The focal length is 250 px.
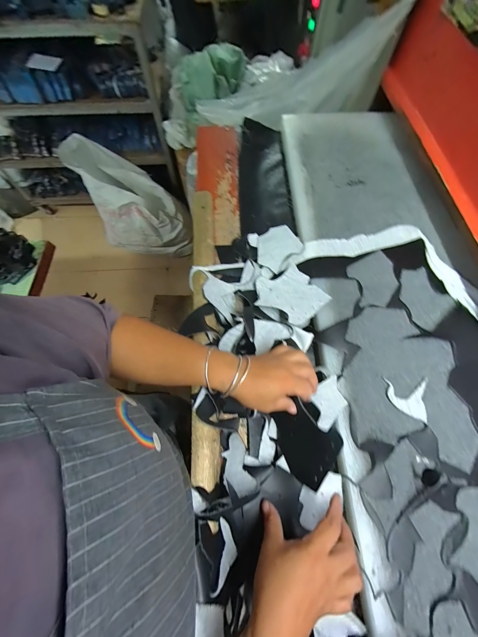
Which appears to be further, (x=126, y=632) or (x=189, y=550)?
(x=189, y=550)

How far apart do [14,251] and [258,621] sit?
99.9 cm

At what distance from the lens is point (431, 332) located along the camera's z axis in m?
0.452

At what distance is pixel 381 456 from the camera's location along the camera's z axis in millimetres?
367

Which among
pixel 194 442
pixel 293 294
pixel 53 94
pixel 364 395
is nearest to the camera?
pixel 194 442

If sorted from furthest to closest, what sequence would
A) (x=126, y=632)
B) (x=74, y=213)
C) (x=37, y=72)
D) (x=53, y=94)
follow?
(x=74, y=213), (x=53, y=94), (x=37, y=72), (x=126, y=632)

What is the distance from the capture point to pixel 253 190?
0.633 meters

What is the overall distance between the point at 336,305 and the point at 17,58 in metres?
1.509

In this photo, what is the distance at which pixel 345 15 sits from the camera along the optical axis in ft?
2.903

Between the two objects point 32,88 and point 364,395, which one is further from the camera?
point 32,88

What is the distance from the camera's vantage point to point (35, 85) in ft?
3.485

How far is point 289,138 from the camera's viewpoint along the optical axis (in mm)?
662

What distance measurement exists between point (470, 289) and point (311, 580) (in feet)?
1.792

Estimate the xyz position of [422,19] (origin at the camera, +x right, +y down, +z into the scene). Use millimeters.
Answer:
(410, -668, 541)

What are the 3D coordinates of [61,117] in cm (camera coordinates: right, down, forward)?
(-87.5, -99.3, 120.7)

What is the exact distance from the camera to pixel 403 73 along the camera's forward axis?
615mm

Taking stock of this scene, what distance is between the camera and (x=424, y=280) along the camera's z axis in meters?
0.493

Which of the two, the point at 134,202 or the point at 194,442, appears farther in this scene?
the point at 134,202

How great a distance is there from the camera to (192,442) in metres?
0.369

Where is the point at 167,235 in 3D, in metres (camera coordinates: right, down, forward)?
(-0.438, -0.516, 1.520)

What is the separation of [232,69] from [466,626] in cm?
178.0

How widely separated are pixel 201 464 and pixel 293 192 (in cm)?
60.4

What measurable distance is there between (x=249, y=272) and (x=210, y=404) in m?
0.272
